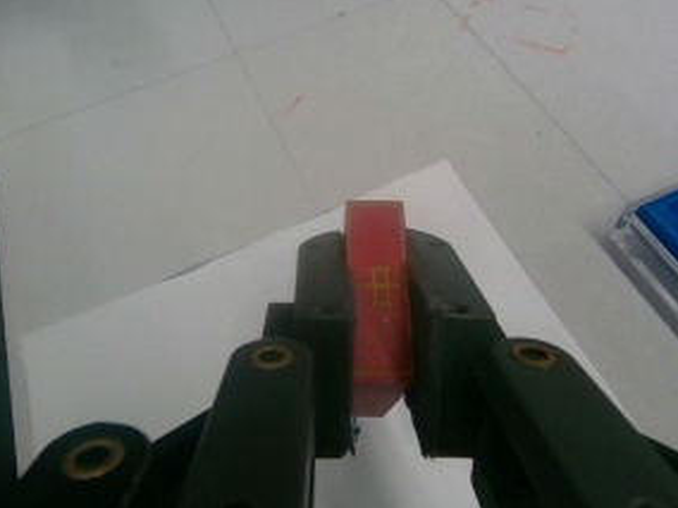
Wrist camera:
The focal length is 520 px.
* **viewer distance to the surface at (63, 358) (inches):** 6.1
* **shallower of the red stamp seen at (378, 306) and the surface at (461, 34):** red stamp seen at (378, 306)
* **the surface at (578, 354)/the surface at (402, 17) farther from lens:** surface at (402, 17)
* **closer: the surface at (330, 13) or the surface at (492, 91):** surface at (492, 91)
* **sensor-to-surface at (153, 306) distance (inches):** 6.4
